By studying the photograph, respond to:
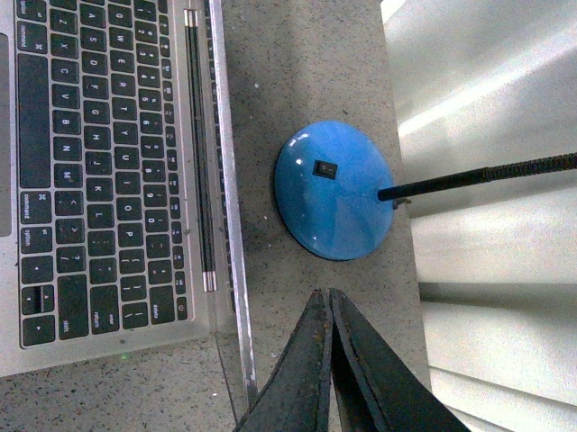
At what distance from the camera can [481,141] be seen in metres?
0.347

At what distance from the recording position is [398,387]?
2.53 inches

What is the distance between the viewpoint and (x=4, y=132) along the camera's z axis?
0.758 feet

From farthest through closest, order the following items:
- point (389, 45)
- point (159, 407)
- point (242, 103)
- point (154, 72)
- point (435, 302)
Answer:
1. point (389, 45)
2. point (435, 302)
3. point (242, 103)
4. point (154, 72)
5. point (159, 407)

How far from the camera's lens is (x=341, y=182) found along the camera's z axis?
0.332m

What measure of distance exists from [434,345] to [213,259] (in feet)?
0.860

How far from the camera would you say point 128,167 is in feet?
0.866

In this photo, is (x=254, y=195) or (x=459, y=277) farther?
(x=459, y=277)

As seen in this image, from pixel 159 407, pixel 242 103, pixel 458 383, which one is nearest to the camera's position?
pixel 159 407

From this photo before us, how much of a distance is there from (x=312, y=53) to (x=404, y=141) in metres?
0.146

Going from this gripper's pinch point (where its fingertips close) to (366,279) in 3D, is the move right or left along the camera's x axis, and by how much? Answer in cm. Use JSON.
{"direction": "right", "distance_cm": 7.1}

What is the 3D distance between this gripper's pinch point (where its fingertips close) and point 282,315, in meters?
0.225

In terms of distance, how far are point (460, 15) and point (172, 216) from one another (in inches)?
14.47

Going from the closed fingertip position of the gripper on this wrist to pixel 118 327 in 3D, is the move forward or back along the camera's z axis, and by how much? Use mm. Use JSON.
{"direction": "forward", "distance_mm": 146}

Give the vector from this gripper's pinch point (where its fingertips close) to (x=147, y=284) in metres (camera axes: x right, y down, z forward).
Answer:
(-0.111, 0.024, 0.159)

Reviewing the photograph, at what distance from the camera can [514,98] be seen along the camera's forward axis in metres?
0.304

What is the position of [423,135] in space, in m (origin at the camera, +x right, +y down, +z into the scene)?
(0.148, -0.094, 0.395)

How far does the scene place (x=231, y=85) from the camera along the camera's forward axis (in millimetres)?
325

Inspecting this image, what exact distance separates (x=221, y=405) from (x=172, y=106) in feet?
0.789

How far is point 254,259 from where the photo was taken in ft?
1.021

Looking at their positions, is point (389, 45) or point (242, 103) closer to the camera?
point (242, 103)

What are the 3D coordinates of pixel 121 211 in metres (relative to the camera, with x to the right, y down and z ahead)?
(-0.121, -0.006, 0.257)

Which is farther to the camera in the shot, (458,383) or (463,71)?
(463,71)

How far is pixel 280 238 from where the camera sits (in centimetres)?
32.7

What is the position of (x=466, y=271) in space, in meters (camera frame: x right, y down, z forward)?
(0.177, 0.051, 0.357)

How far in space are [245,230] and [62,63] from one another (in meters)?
0.183

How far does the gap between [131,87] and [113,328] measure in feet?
0.588
